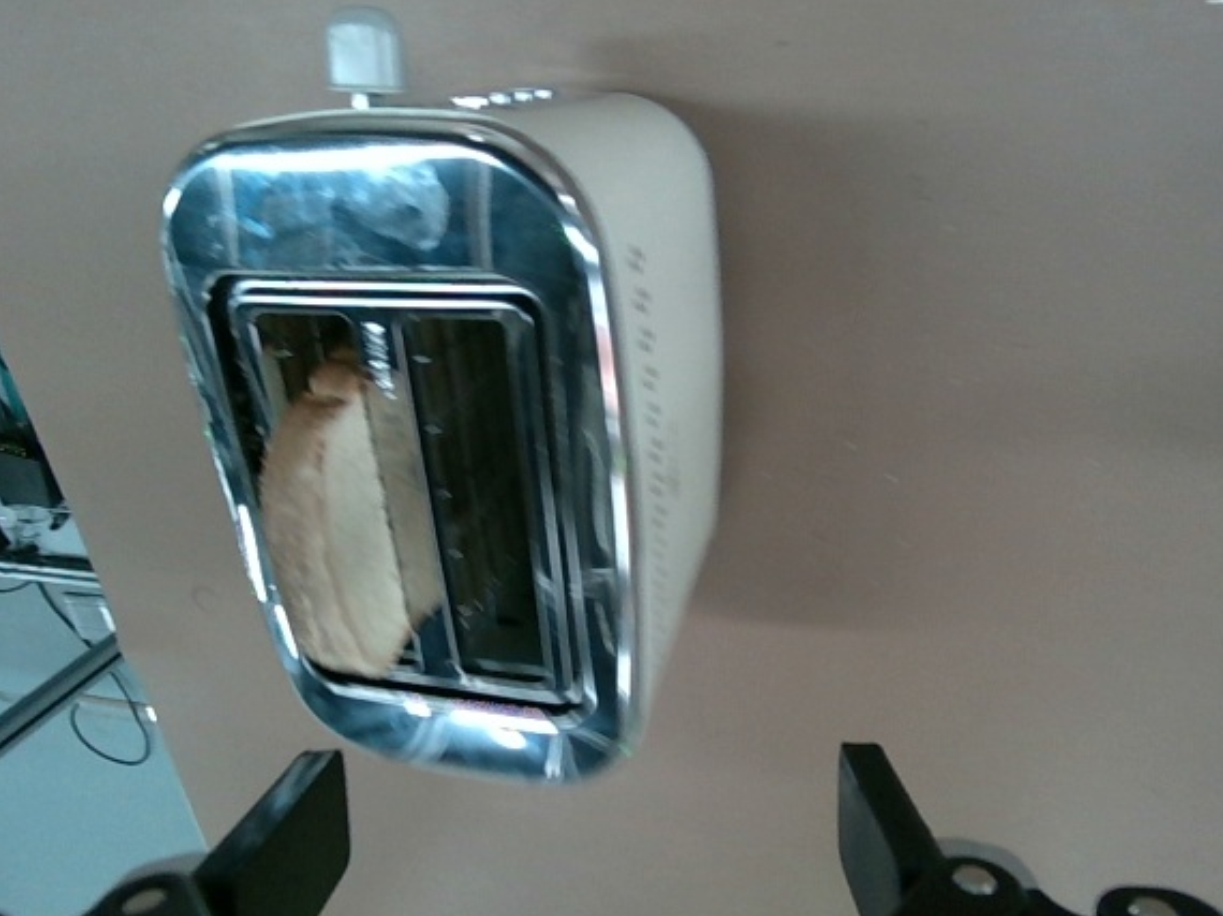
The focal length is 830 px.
Operator: What's your best estimate of how long the bread slice is (meters)? A rough figure will do. Answer in JSON.
Robot: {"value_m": 0.10}
Operator: What's the camera depth reading for the bread slice (meters)? A rough figure will do. Answer in JSON.
Robot: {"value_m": 0.25}
